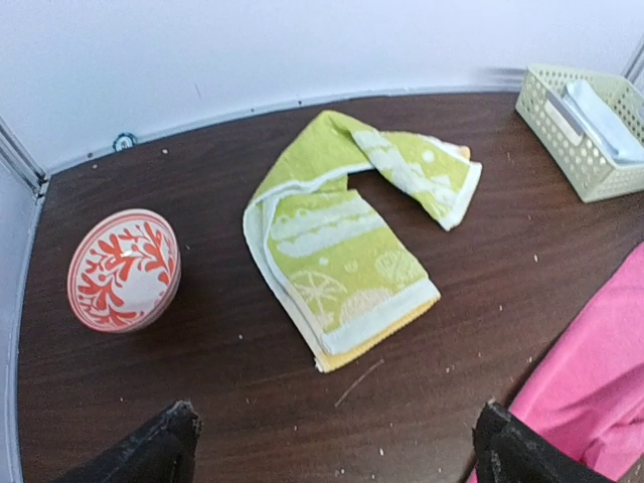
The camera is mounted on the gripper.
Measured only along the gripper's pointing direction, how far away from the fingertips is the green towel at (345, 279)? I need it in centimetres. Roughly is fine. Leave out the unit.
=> 20
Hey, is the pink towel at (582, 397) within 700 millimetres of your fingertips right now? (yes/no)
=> yes
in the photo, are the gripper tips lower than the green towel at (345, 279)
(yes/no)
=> yes
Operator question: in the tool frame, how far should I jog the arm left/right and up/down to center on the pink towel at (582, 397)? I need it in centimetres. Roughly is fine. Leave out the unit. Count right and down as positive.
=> [24, 14]
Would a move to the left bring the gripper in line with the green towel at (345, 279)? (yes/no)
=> no
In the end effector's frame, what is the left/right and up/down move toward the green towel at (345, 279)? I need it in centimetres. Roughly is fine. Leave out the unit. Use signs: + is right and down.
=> [1, 6]
